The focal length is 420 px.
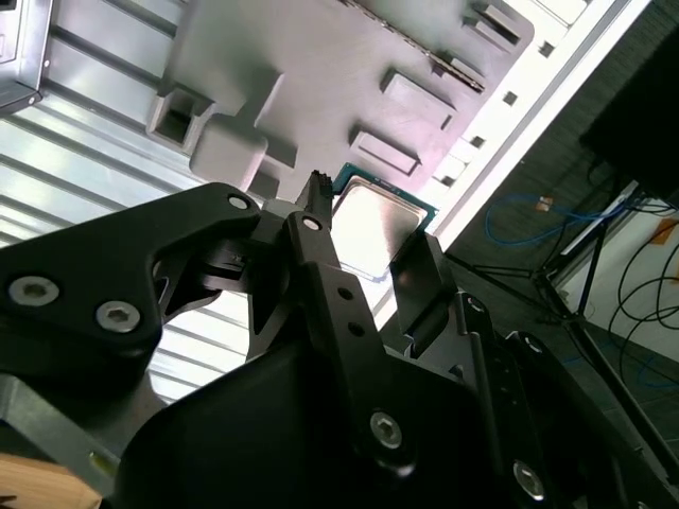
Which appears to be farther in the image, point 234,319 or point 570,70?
point 234,319

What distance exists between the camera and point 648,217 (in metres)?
1.199

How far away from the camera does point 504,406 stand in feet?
0.270

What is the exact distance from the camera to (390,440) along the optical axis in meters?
0.064

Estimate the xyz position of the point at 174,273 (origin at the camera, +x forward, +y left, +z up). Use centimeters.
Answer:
(9.2, 3.6, -0.5)

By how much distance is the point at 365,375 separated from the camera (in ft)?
0.236

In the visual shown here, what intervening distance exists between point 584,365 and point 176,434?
2.069m

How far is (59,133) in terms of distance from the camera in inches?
13.03

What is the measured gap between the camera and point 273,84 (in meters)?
0.279

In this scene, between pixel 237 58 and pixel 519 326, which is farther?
pixel 519 326

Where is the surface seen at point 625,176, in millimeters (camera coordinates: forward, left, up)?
(1263, -873, 226)

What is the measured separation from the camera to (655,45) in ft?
3.510

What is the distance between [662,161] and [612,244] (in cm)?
31.7

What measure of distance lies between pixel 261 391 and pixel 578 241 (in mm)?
1257

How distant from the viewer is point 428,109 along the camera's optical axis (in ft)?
1.017

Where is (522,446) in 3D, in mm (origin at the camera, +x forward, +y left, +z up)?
(75, -33, -35)

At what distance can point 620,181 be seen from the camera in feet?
4.165

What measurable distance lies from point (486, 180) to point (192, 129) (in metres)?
0.240

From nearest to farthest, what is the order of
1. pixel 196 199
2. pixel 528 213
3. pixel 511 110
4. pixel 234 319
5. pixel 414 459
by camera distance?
1. pixel 414 459
2. pixel 196 199
3. pixel 511 110
4. pixel 234 319
5. pixel 528 213

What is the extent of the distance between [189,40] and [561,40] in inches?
10.47

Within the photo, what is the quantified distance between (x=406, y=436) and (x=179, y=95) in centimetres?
30.2

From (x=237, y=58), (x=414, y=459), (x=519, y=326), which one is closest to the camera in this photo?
(x=414, y=459)
